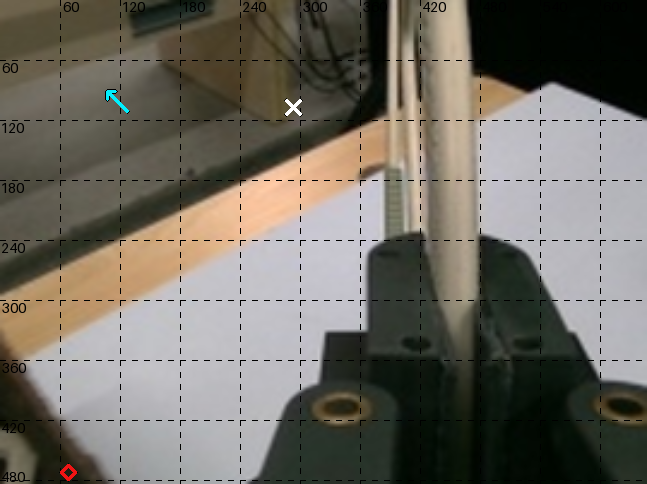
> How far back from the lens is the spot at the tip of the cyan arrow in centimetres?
211.7 cm
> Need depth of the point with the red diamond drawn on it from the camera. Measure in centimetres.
30.1 cm
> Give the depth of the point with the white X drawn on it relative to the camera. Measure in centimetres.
201.6 cm
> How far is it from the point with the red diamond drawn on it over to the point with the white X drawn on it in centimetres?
177.8 cm
